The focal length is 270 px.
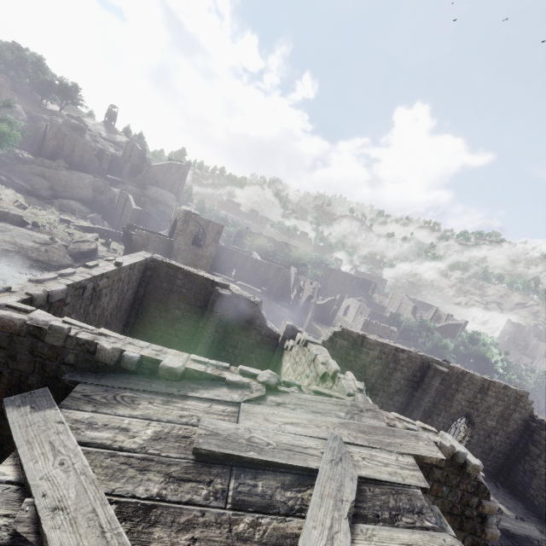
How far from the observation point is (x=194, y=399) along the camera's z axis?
19.8 feet

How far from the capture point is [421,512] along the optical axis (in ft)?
15.3

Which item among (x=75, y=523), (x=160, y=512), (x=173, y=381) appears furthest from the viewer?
(x=173, y=381)

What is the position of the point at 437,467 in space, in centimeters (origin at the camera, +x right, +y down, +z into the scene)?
(463, 550, 770)

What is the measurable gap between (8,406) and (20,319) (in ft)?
5.69

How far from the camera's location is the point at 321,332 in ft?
169

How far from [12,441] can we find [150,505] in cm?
480

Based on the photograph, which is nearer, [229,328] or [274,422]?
[274,422]

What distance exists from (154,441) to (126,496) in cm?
94

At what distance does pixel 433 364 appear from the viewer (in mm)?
17766

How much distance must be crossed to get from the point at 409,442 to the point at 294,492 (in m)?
3.04

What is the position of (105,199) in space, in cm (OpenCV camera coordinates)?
(-3577, -1575, 5825)

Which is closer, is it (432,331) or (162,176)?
(432,331)

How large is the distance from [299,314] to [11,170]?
5937cm

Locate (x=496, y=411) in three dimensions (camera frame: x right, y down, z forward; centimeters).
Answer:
(1587, 982, 1934)

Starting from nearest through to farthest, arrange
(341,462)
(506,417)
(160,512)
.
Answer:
(160,512), (341,462), (506,417)

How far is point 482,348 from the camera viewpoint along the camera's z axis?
59281 millimetres

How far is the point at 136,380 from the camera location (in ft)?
20.3

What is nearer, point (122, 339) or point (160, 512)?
point (160, 512)

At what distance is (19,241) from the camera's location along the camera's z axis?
30.5 m

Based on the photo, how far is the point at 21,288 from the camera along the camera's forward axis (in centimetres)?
714

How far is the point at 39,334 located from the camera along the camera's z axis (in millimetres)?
5926

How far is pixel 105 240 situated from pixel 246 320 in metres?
37.5
